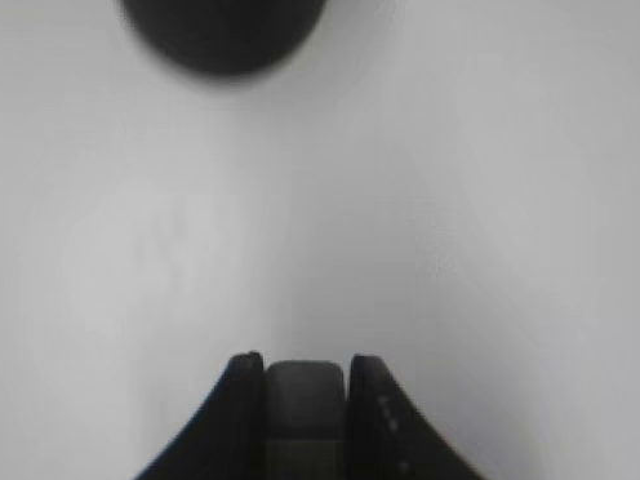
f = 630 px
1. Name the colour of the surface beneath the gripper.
White or light grey
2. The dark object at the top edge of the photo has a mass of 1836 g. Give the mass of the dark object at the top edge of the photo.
Its mass is 1836 g.
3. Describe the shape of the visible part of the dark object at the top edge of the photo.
The visible part has a rounded, curved outline.
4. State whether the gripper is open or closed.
The gripper is at least partly open, with its two fingers apart.
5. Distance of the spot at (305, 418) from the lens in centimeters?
10.9
